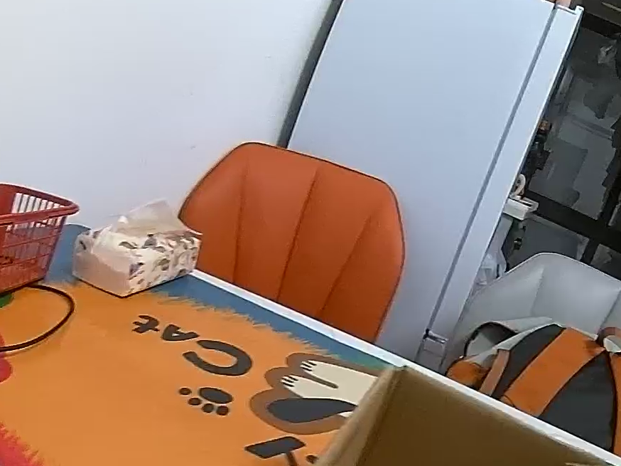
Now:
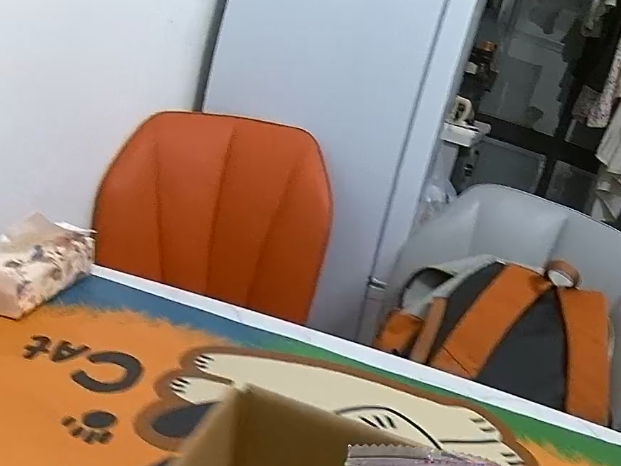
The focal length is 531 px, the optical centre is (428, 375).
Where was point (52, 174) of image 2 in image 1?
[146, 179]
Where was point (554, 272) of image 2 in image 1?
[607, 339]
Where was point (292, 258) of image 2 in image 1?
[360, 300]
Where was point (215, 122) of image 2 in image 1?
[301, 160]
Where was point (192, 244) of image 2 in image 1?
[265, 273]
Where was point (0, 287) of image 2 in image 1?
[111, 263]
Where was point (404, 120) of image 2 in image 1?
[478, 185]
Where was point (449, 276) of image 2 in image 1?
[511, 332]
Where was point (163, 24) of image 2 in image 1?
[264, 58]
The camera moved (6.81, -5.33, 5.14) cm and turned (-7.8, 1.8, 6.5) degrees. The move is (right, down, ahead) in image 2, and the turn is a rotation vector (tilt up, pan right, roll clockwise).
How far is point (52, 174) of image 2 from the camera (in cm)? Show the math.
Match in image 1: (146, 179)
Lens distortion: too large to triangulate
Depth ≈ 68.4 cm
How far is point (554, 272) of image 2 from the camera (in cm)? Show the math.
Match in image 1: (607, 339)
Lens distortion: too large to triangulate
Depth ≈ 82.6 cm
